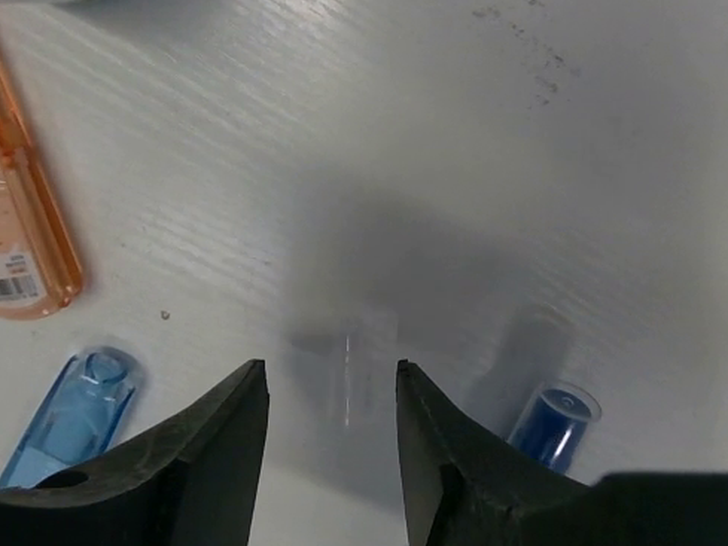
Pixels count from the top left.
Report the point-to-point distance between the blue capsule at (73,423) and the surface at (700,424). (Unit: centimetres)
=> About 17.8 centimeters, straight-line.
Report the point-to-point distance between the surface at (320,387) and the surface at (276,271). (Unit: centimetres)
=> About 3.7 centimeters, straight-line.
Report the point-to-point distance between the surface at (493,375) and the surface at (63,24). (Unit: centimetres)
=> About 13.6 centimeters, straight-line.
